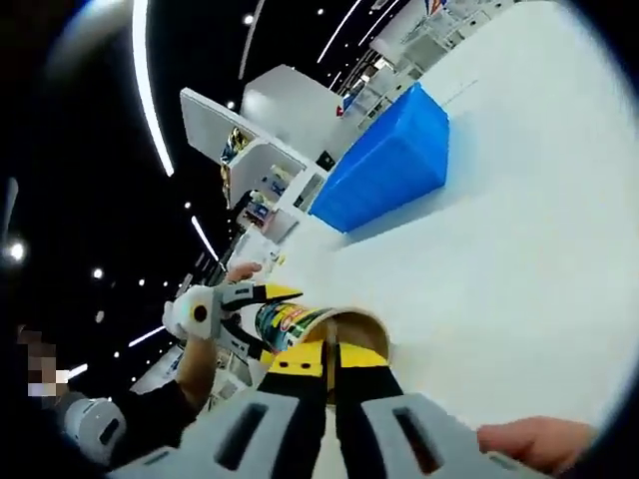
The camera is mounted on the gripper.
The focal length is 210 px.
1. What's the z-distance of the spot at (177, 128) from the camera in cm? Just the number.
208.8
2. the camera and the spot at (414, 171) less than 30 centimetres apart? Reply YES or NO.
YES
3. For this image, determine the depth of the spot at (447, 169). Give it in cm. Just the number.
19.1
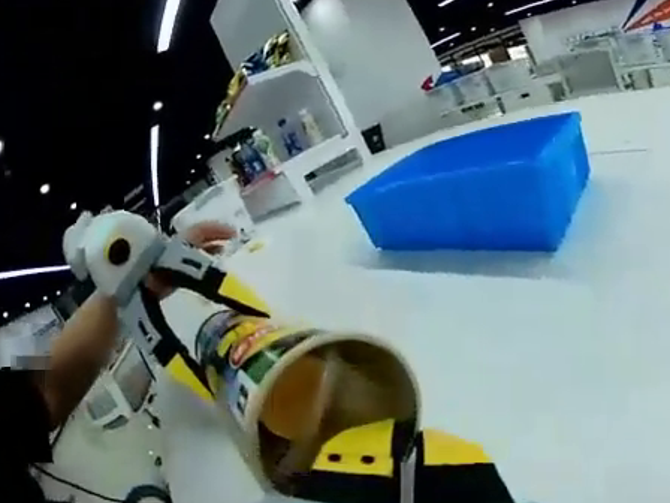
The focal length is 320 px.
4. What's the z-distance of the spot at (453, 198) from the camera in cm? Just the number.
23.6
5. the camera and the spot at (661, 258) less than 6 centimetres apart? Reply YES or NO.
NO
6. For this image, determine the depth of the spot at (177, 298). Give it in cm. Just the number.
97.2
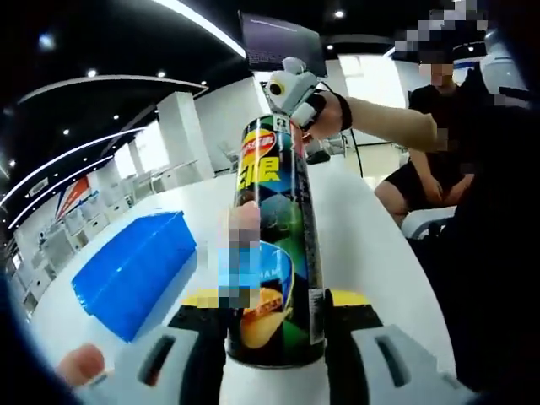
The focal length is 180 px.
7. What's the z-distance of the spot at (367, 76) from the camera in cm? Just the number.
303.4
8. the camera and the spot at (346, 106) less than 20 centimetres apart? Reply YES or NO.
NO
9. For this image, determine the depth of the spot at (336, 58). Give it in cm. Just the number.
304.0
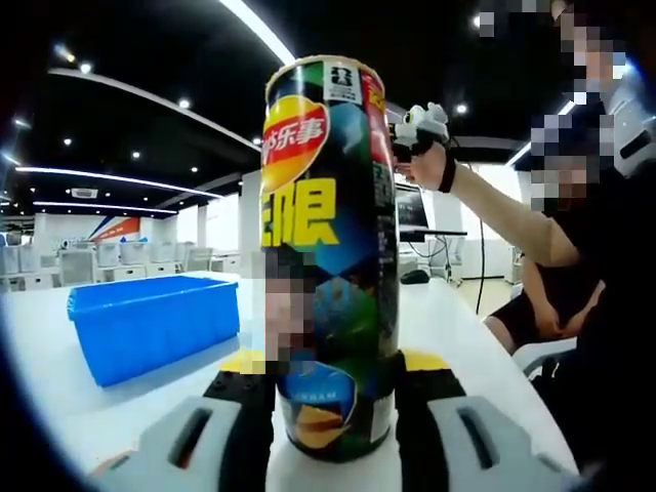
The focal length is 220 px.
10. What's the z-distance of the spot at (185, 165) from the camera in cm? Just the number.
356.9
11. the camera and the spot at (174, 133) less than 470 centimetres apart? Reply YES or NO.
YES
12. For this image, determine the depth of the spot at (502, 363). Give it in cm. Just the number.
14.0
